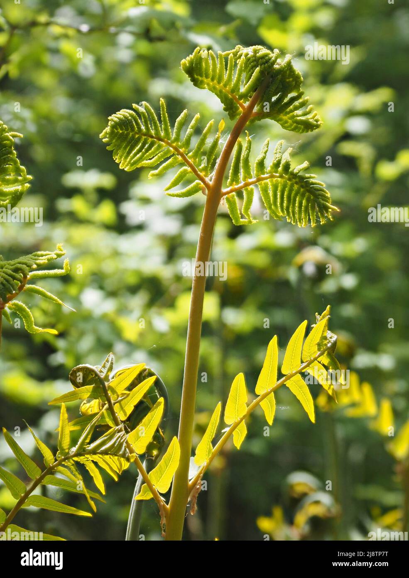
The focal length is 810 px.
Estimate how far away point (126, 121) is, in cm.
34.1
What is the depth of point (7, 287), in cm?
32.3
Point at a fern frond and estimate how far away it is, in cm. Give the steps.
Location: (246, 81)
Edge pixels: (187, 56), (319, 117)
Size in pixels = √((319 - 187)² + (117 - 56)²) = 145 px
True size ≈ 6.1 cm
Distance from the camera = focal length · true size / size in pixels = 810 · 6.1 / 145 = 34.1 cm
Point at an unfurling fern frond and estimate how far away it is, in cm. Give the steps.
Location: (269, 384)
Edge pixels: (189, 484), (333, 333)
Size in pixels = √((333 - 189)² + (484 - 333)²) = 209 px
True size ≈ 9.4 cm
Distance from the camera = focal length · true size / size in pixels = 810 · 9.4 / 209 = 36.4 cm
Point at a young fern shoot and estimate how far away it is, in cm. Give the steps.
Location: (228, 181)
Edge pixels: (180, 538), (238, 45)
Size in pixels = √((238 - 180)² + (538 - 45)²) = 496 px
True size ≈ 21.3 cm
Distance from the camera = focal length · true size / size in pixels = 810 · 21.3 / 496 = 34.8 cm
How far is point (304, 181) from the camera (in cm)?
34.2
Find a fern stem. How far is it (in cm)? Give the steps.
Location: (196, 327)
Edge pixels: (168, 538), (269, 77)
Size in pixels = √((269 - 168)² + (538 - 77)²) = 472 px
True size ≈ 20.5 cm
Distance from the camera = focal length · true size / size in pixels = 810 · 20.5 / 472 = 35.2 cm
